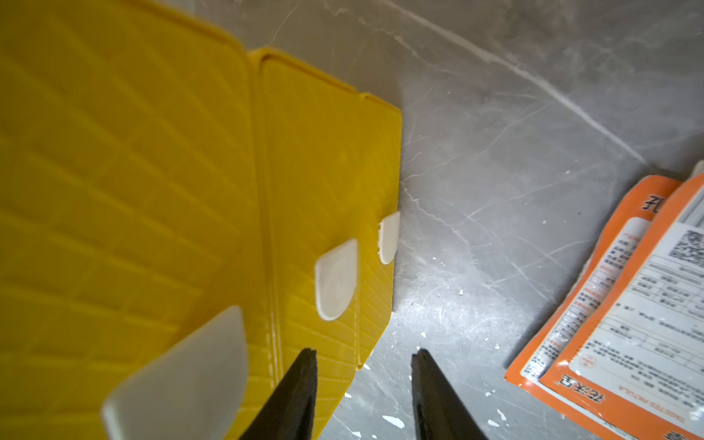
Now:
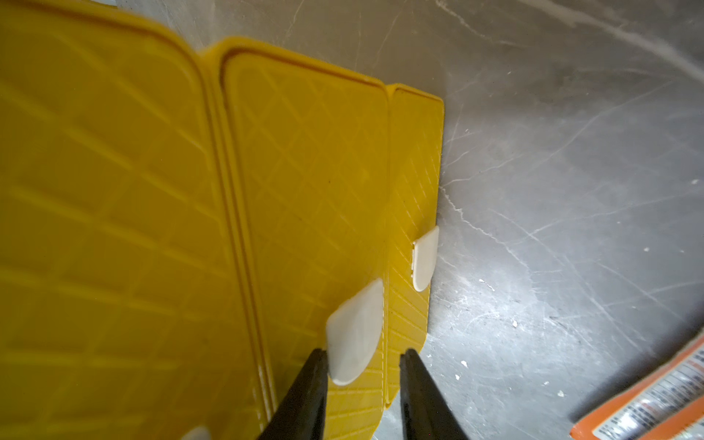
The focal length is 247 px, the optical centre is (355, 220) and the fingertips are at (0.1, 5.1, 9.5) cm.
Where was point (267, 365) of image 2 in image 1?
[274, 286]
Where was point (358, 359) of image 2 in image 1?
[338, 301]
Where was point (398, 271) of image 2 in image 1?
[367, 244]
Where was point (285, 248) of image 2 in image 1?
[288, 202]
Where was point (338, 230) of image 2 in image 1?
[324, 195]
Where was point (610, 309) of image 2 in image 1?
[525, 270]
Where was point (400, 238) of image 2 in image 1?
[370, 217]
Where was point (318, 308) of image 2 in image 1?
[309, 255]
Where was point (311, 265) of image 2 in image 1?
[305, 217]
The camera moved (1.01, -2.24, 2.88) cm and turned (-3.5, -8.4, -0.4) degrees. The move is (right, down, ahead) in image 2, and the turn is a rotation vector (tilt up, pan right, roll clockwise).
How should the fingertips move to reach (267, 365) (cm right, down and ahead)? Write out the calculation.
Match in image 1: (274, 286)
Lens distortion: small
Without the rotation = (274, 286) rotated by (3.5, 8.4, 0.4) degrees = (313, 268)
Shift in y = 268 - 365 = -97 px
Pixels from centre = 268 - 220 = 48 px
Depth = (focal length * move down - pixels from centre * move ahead) / shift = (247 * (-2.24) - 48 * 2.88) / (-97) = (-553.28 - 138.24) / (-97) = -691.52 / (-97) = 7.1 cm
Right of the camera ≈ -2.6 cm
Down from the camera ≈ 3.9 cm
Offset = (right, down, depth) - fingertips = (-2.6, 3.9, 7.1) - (0.1, 5.1, 9.5) = (-2.7, -1.2, -2.4) cm
If I closed now, would that point be between the fingertips? no
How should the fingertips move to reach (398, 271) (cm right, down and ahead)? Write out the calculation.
Match in image 1: (367, 244)
Lens distortion: small
Without the rotation = (367, 244) rotated by (3.5, 8.4, 0.4) degrees = (404, 229)
Shift in y = 229 - 271 = -42 px
Pixels from centre = 229 - 220 = 9 px
Depth = (focal length * move down - pixels from centre * move ahead) / shift = (247 * (-2.24) - 9 * 2.88) / (-42) = (-553.28 - 25.92) / (-42) = -579.2 / (-42) = 13.8 cm
Right of the camera ≈ 2.4 cm
Down from the camera ≈ 2.6 cm
Offset = (right, down, depth) - fingertips = (2.4, 2.6, 13.8) - (0.1, 5.1, 9.5) = (2.3, -2.5, 4.3) cm
If I closed now, would that point be between the fingertips? no
